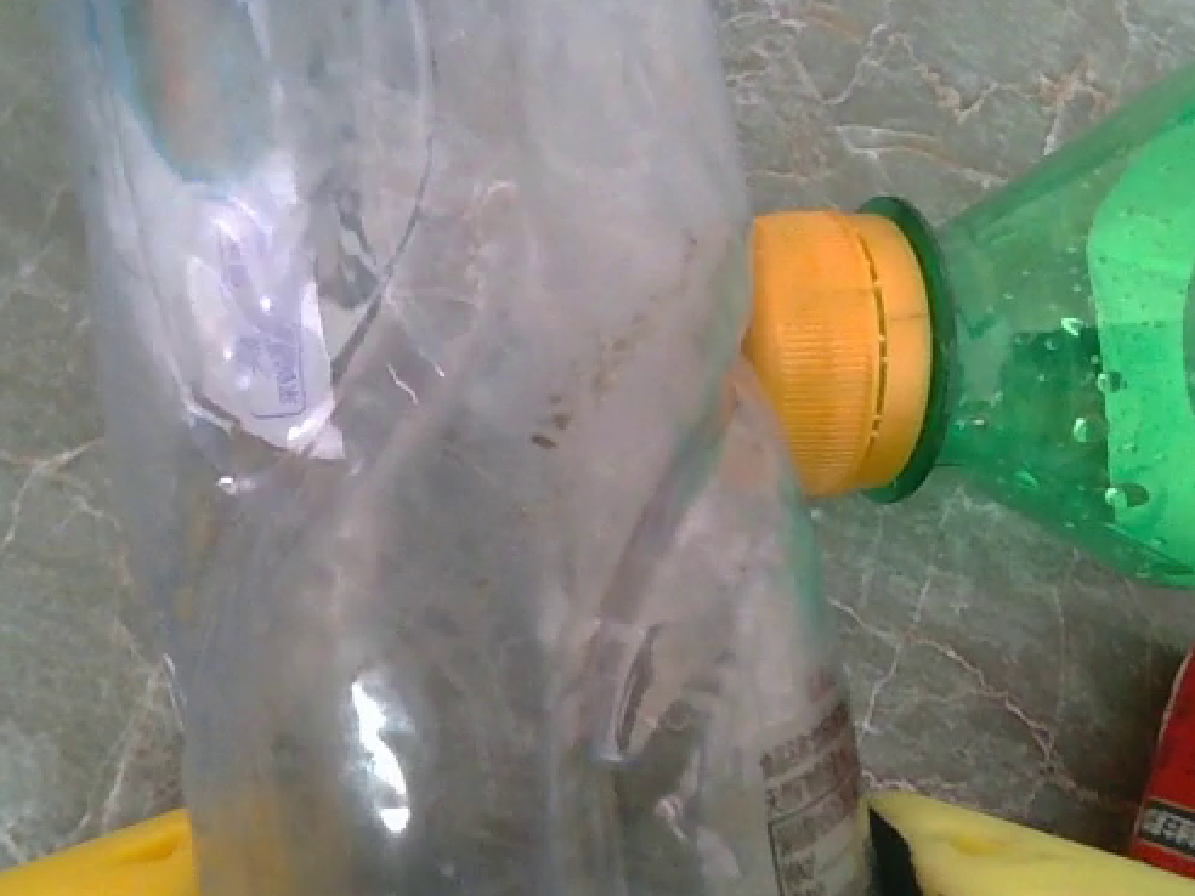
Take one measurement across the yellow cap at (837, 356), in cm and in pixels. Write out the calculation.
Real size ≈ 2.8 cm
Edges: (837, 214), (837, 491)
Size in the image = 491 - 214 = 277 px
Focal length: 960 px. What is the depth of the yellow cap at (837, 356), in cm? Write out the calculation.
Depth = focal length × real size / size in the image = 960 × 2.8 / 277 = 9.7 cm
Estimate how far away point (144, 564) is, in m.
0.10
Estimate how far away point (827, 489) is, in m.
0.10
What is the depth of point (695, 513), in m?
0.07
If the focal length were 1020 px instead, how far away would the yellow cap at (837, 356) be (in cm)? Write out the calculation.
Depth = focal length × real size / size in the image = 1020 × 2.8 / 277 = 10.3 cm
